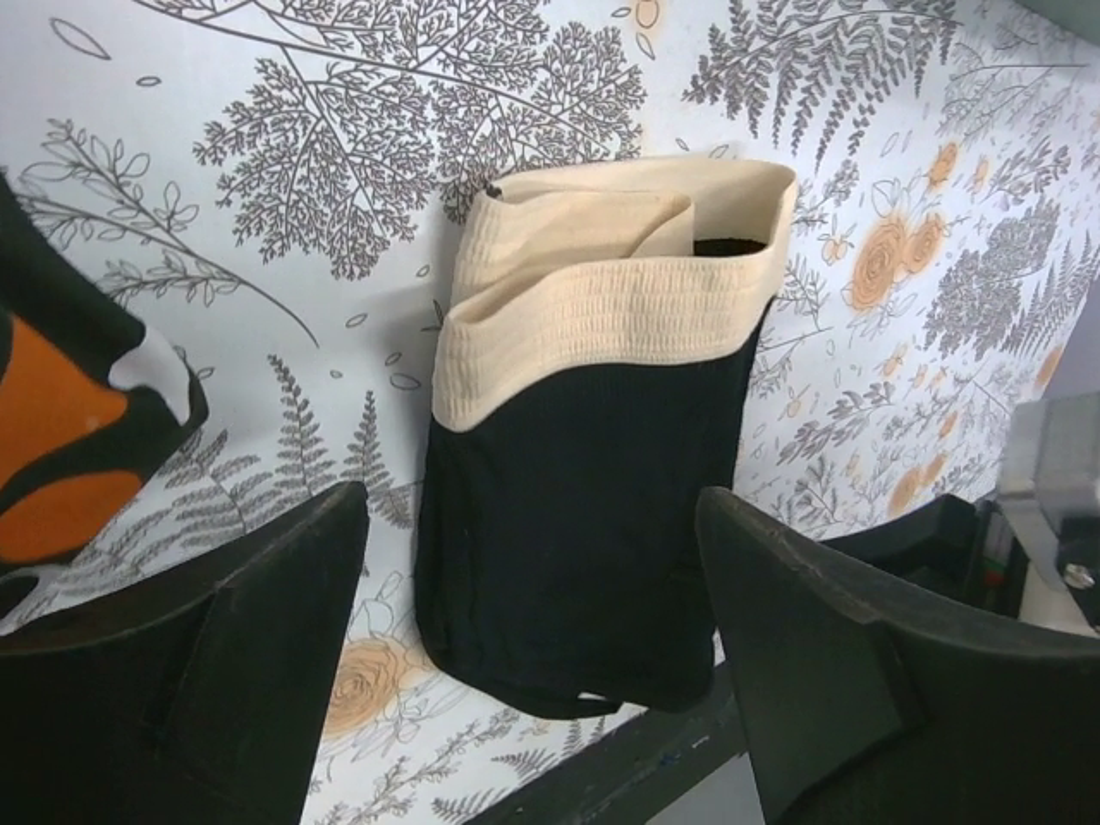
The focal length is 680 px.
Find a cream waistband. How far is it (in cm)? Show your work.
Location: (578, 274)
Edges: (577, 167), (634, 363)
Apparent size = √((634 − 577)² + (363 − 167)²) = 204 px
Actual size ≈ 5.7 cm
Depth = focal length × actual size ÷ apparent size = 680 × 5.7 ÷ 204 = 19.0 cm
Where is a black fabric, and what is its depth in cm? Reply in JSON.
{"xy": [562, 592], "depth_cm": 24.8}
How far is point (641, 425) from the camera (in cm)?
23.3
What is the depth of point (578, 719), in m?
0.323
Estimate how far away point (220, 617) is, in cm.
8.2
